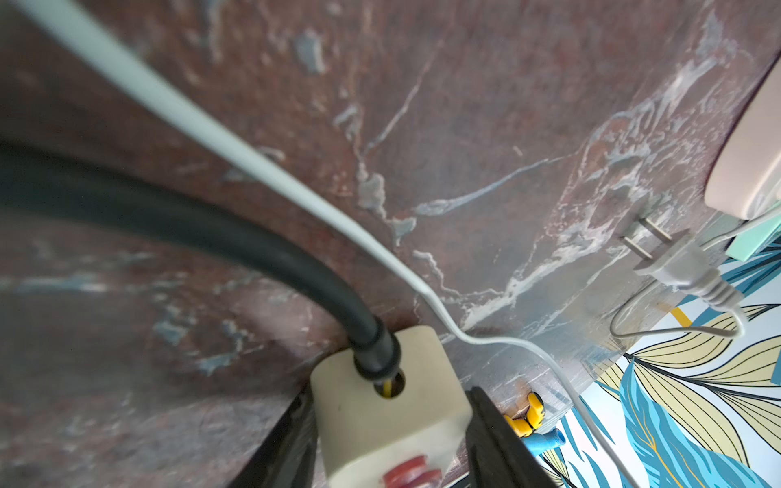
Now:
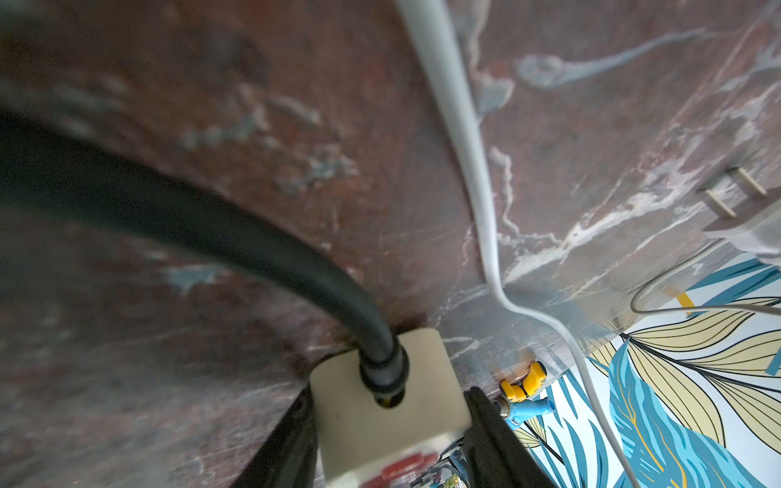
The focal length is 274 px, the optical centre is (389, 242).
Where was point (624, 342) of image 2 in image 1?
[629, 362]
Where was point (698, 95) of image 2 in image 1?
[571, 186]
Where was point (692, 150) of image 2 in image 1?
[592, 213]
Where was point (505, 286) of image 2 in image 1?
[465, 331]
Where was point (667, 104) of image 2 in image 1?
[547, 197]
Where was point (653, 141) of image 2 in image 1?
[550, 217]
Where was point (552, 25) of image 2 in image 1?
[430, 188]
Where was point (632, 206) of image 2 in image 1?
[560, 257]
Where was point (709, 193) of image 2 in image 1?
[628, 239]
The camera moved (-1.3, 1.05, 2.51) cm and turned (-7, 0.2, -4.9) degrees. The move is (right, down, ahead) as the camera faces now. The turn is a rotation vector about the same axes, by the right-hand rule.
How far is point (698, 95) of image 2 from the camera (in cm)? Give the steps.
Match in image 1: (571, 186)
Lens distortion: small, but non-square pixels can throw off triangulation
Estimated depth ≈ 7.0 cm
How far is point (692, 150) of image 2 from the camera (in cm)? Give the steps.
Match in image 1: (592, 213)
Lens distortion: small
Without the rotation = (592, 213) rotated by (7, -0.2, 4.9) degrees = (597, 197)
Parallax in x = 597 - 692 = -95 px
Pixels from centre = 597 - 389 = 208 px
Depth = (focal length × move right - pixels from centre × move ahead) / parallax = (274 × (-1.3) - 208 × 2.51) / (-95) = (-356.2 - 522.08) / (-95) = -878.28 / (-95) = 9.2 cm
